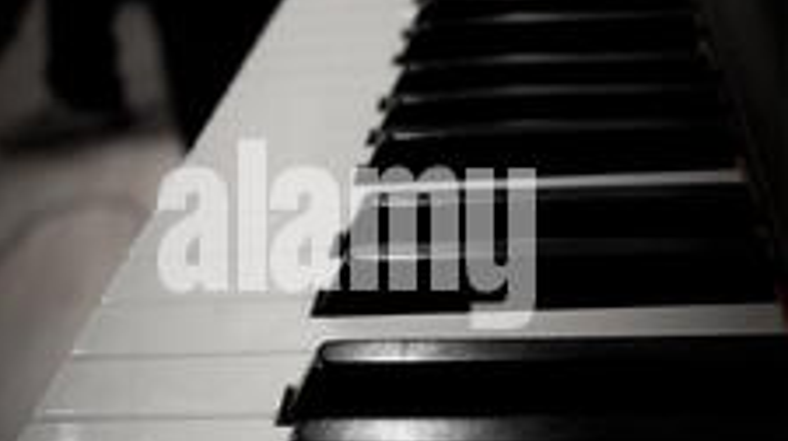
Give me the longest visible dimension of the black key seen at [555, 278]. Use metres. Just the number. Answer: 0.089
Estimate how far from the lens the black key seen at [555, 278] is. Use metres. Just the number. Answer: 0.489
